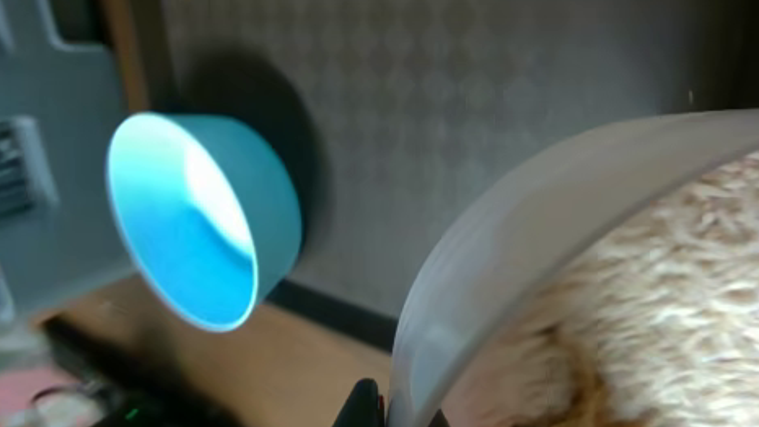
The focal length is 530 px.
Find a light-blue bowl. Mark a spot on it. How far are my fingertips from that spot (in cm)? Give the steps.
Where the fingertips would meet: pixel (383, 424), depth ≈ 9.5 cm
Light-blue bowl: pixel (199, 183), depth ≈ 32.3 cm
Forward = object depth - fingertip depth = 32.3 - 9.5 = 22.8 cm
Right of the fingertips ≈ -11.3 cm
Down from the fingertips ≈ -6.4 cm
Total distance = √(forward² + right² + down²) = √(22.8² + (-11.3)² + (-6.4)²) = 26.2 cm
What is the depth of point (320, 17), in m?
0.232
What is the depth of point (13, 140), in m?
0.306
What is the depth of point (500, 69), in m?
0.195
